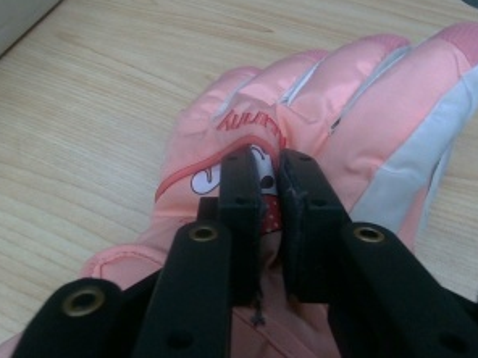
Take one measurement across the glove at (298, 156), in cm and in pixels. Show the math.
True size ≈ 9.6 cm
Edges: (200, 95), (417, 231)
Size in pixels = √((417 - 200)² + (231 - 95)²) = 256 px
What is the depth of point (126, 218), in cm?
17.6
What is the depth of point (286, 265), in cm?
8.4
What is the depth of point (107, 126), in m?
0.20
